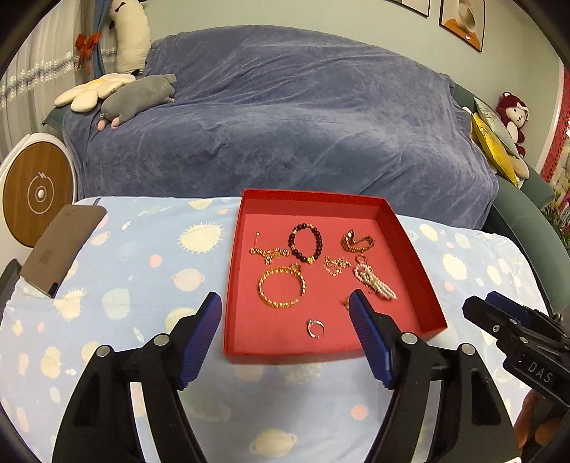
Work out how far the surface at x=232, y=153 is from the surface at x=176, y=200.
(A) 42.9 centimeters
(B) 82.4 centimeters
Answer: A
Depth of the surface at x=422, y=90 from the viewer?
(A) 160.2 centimeters
(B) 94.8 centimeters
Answer: B
How far back from the lens is the surface at x=133, y=149?
(A) 67.6 centimeters
(B) 33.3 centimeters
(C) 137.4 centimeters
(D) 279.0 centimeters
Answer: A
Who is nearer to the camera, the surface at x=232, y=153 or the surface at x=253, y=330?
(A) the surface at x=232, y=153
(B) the surface at x=253, y=330
Answer: B
What's the straight distance from the surface at x=213, y=102 over to the surface at x=332, y=135?
(A) 39.9 centimeters
(B) 25.9 centimeters
(C) 61.6 centimeters
(D) 95.2 centimeters
Answer: C
Is the surface at x=332, y=135 or the surface at x=176, y=200 the nearer one?
(A) the surface at x=176, y=200
(B) the surface at x=332, y=135
Answer: A
How far is the surface at x=213, y=102 from me, looking through this camera?
(A) 28.0 centimeters
(B) 49.7 centimeters
(C) 88.2 centimeters
(D) 15.8 centimeters
Answer: C
